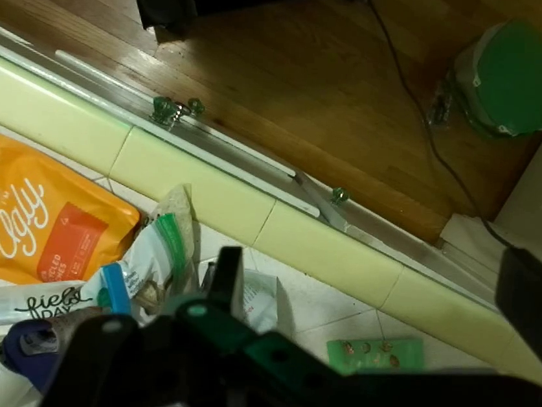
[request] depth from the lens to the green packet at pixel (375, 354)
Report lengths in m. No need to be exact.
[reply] about 0.50 m
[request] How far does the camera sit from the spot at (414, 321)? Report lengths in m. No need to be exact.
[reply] about 0.51 m
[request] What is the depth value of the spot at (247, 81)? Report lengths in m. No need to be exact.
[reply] about 1.37 m
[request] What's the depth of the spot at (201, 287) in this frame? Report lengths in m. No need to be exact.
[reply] about 0.48 m
